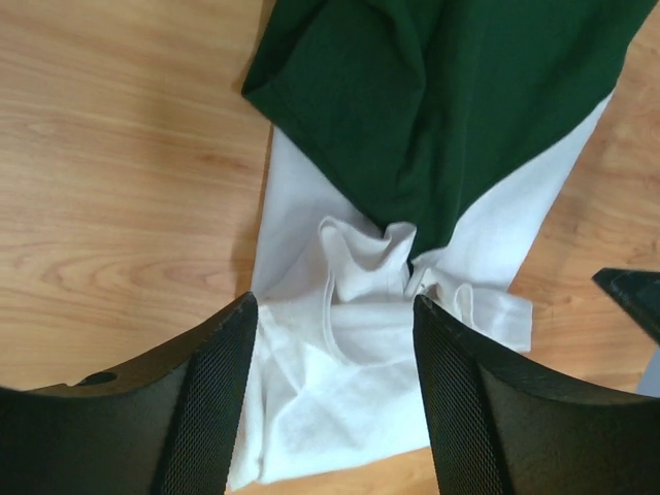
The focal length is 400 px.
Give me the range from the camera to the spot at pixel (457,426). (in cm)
9.3cm
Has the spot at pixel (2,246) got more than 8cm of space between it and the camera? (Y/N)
Y
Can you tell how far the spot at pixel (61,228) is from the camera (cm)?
19.1cm
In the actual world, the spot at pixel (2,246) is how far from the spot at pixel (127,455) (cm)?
17.8cm
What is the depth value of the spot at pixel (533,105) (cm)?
26.9cm
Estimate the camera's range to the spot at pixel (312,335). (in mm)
215mm
